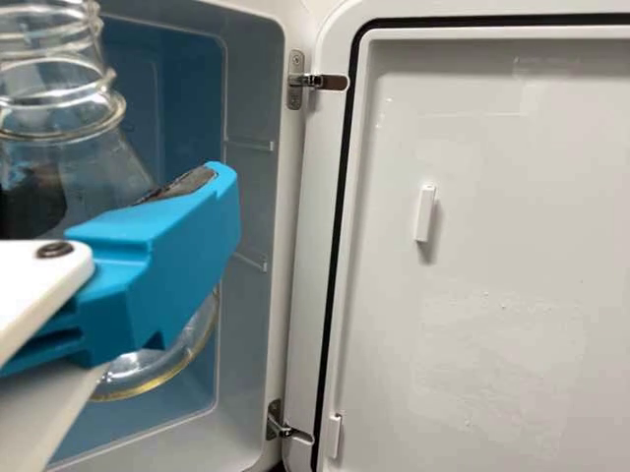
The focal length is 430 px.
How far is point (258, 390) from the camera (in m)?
0.34
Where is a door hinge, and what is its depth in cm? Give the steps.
Position in the image: (298, 81)
Edge pixels: (287, 79), (347, 82)
Size in pixels = √((347 − 287)² + (82 − 79)²) = 60 px
True size ≈ 4.1 cm
Depth = focal length × true size / size in pixels = 430 × 4.1 / 60 = 29.4 cm
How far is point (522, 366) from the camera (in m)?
0.25
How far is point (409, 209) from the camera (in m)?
0.27
